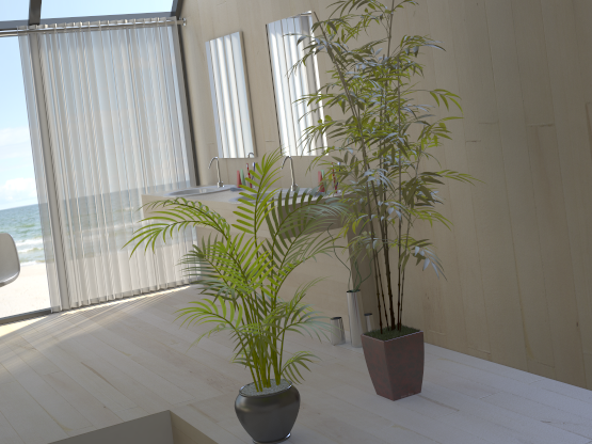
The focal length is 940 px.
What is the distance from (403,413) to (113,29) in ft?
14.2

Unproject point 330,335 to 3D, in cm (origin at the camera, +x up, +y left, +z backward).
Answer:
(-63, -19, -539)

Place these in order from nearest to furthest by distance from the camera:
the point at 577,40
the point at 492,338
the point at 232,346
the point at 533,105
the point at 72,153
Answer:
the point at 577,40 → the point at 533,105 → the point at 492,338 → the point at 232,346 → the point at 72,153

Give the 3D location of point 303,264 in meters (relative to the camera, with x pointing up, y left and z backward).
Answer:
(-0.25, -0.05, -5.81)

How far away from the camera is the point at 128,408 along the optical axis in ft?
15.0

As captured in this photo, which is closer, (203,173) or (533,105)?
(533,105)

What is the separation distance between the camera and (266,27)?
6.07 metres

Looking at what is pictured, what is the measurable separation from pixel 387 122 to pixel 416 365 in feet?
3.45

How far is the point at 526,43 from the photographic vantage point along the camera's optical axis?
3.84 m

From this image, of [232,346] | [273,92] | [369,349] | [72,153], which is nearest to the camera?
[369,349]

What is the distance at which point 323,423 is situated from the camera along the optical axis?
397cm

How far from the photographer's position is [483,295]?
4.43 metres

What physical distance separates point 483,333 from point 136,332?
2.53m

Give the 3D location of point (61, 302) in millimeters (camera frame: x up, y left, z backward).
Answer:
(-568, 1695, -7143)

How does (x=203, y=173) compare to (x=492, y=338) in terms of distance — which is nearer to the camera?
(x=492, y=338)

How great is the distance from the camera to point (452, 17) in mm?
4264

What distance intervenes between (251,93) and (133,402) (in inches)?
99.4

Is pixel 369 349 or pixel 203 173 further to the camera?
pixel 203 173

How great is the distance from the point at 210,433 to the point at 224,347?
4.68 ft

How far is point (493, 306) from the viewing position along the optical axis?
4381 millimetres

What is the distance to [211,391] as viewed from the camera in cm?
465

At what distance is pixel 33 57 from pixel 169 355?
2.72 m

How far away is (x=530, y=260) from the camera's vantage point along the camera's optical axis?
408cm
